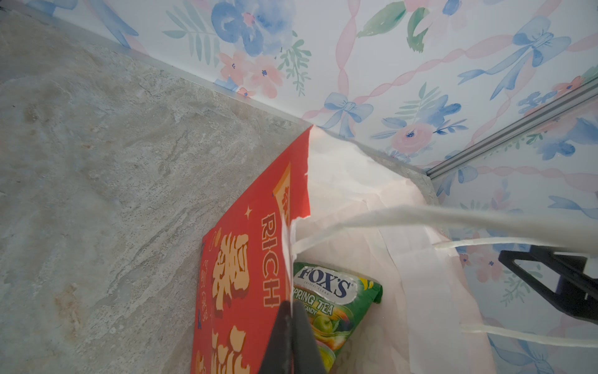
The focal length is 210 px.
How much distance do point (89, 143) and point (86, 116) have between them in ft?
0.151

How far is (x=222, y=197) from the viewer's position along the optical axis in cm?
37.1

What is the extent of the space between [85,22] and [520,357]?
1228mm

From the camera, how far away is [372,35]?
1.404 feet

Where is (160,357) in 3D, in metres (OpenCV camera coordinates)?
(-0.162, 0.186, 0.251)

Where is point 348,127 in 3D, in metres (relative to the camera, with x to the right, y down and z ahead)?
(0.165, -0.183, 0.636)

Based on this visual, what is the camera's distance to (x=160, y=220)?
30.9cm

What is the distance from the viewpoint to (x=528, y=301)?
0.575 m

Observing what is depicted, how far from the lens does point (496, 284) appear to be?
25.04 inches

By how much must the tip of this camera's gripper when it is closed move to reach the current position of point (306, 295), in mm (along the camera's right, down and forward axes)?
(15, 69, 165)

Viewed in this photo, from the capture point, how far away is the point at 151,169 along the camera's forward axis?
0.332 metres

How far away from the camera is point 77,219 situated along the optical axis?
26.5cm

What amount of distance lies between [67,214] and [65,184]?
0.134 ft

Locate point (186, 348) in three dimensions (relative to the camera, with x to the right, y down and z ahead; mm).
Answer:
(-138, 187, 266)

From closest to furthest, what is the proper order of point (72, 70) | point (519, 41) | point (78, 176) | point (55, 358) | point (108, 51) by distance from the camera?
point (55, 358), point (78, 176), point (72, 70), point (108, 51), point (519, 41)

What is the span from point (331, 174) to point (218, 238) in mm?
116

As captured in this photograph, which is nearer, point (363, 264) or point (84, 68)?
point (363, 264)

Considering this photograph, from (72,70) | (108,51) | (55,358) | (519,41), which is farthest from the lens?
(519,41)

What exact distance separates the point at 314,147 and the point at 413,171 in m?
0.765

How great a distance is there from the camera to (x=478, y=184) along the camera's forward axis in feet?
2.407

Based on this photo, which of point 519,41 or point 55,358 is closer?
point 55,358

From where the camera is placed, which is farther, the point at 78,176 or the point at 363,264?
the point at 78,176

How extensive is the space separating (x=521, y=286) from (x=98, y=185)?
998 mm

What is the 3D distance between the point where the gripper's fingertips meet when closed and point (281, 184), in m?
0.057

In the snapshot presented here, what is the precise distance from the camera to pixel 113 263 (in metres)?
0.265

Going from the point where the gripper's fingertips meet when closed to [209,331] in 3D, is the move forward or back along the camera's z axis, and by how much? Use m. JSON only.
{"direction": "forward", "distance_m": 0.079}

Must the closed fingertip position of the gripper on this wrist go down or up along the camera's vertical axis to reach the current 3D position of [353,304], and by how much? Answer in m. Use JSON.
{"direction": "down", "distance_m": 0.063}
